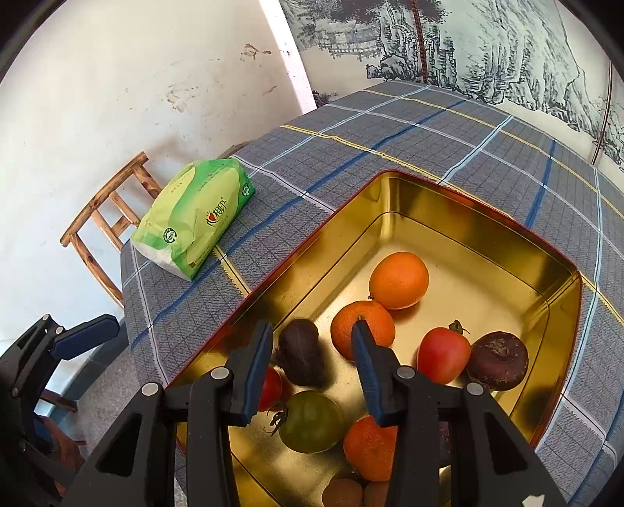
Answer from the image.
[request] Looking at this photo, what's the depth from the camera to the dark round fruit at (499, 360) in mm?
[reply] 94 millimetres.
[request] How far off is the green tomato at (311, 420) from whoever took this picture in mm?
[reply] 101 millimetres.
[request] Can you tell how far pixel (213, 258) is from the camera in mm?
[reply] 238 millimetres.
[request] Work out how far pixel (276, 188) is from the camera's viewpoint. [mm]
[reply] 279 millimetres.
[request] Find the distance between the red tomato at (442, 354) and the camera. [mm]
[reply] 108 millimetres.
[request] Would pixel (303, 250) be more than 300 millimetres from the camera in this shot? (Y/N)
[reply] N.
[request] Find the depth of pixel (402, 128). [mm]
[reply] 306 millimetres.
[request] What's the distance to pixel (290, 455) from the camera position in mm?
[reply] 115 millimetres.
